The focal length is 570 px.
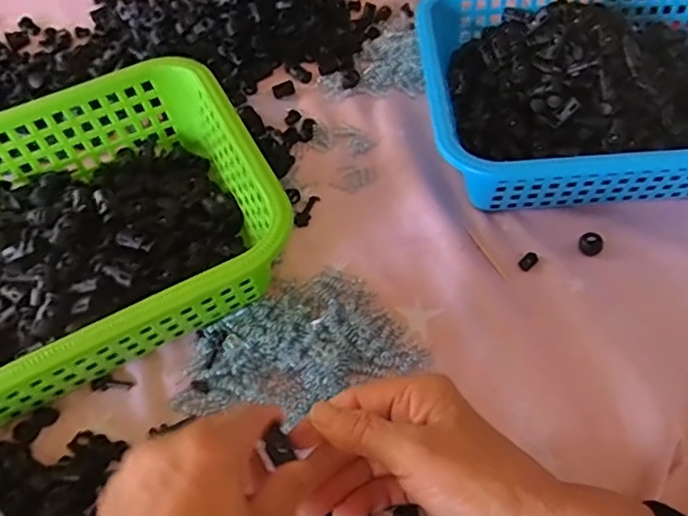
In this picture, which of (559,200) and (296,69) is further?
(296,69)

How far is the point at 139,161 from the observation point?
47.5 cm

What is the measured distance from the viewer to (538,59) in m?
0.455

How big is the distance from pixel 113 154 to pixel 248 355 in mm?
212

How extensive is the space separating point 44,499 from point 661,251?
43.5cm

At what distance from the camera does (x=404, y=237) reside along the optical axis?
17.17 inches

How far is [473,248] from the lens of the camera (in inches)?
16.73

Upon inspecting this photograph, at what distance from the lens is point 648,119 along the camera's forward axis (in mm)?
428

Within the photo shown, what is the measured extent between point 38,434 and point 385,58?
0.415m

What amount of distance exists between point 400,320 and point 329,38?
12.64 inches

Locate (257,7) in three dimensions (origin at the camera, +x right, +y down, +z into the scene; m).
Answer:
(-0.080, -0.240, 0.568)

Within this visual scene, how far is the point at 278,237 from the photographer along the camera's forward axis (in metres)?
0.365

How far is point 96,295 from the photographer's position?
1.289 feet

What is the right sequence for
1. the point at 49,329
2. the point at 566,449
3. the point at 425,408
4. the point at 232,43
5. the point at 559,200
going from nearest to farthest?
1. the point at 425,408
2. the point at 566,449
3. the point at 49,329
4. the point at 559,200
5. the point at 232,43

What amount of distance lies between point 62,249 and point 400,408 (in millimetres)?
255

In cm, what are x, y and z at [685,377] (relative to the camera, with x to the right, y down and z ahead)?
(22.7, 8.0, 35.7)

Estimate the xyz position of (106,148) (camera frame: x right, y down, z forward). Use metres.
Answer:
(-0.184, -0.086, 0.480)

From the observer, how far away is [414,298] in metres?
0.412

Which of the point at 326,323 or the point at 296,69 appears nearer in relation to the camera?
the point at 326,323

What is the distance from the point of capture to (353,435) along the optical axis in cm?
28.1

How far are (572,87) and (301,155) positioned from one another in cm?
22.9

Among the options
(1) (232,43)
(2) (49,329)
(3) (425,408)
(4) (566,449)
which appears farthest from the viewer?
(1) (232,43)
